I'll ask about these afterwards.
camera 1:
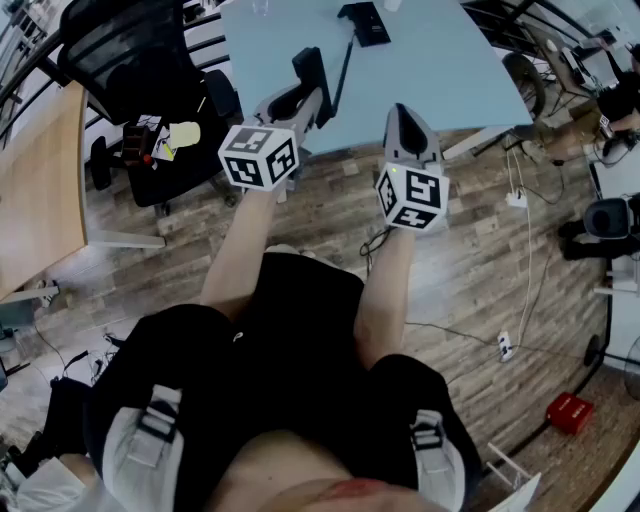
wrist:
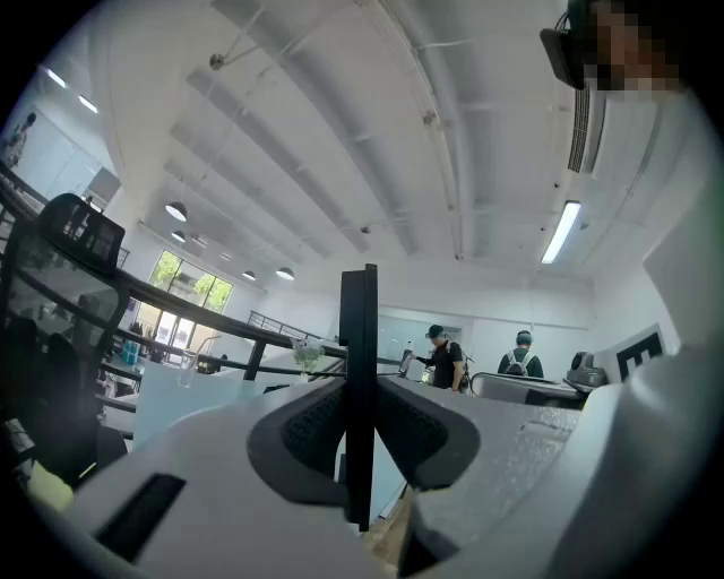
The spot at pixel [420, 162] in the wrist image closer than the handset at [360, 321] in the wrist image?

no

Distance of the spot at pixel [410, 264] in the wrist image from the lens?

approximately 4.14 meters

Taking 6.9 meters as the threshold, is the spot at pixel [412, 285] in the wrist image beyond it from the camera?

no

